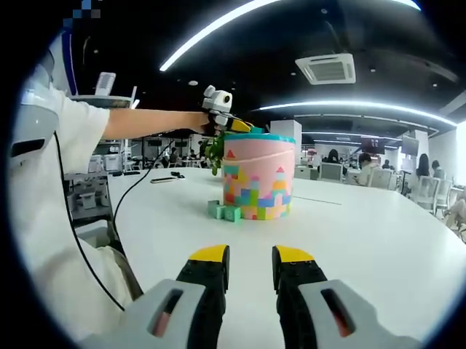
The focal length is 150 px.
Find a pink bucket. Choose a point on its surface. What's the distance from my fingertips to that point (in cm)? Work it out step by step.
Where the fingertips would meet: at (257, 239), depth: about 12.8 cm
Pink bucket: at (257, 182), depth: about 34.6 cm
Ahead = object depth - fingertip depth = 34.6 - 12.8 = 21.8 cm
Right of the fingertips: about 1.8 cm
Down from the fingertips: about -4.4 cm
Total distance = sqrt(ahead^2 + right^2 + down^2) = sqrt(21.8^2 + 1.8^2 + (-4.4)^2) = 22.3 cm
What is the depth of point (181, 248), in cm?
21.6
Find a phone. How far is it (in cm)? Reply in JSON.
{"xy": [162, 180], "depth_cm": 81.1}
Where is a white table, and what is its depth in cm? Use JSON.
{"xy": [363, 240], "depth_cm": 21.8}
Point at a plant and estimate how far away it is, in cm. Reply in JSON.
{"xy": [214, 154], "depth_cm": 85.0}
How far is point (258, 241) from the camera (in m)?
0.257
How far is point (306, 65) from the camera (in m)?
1.830
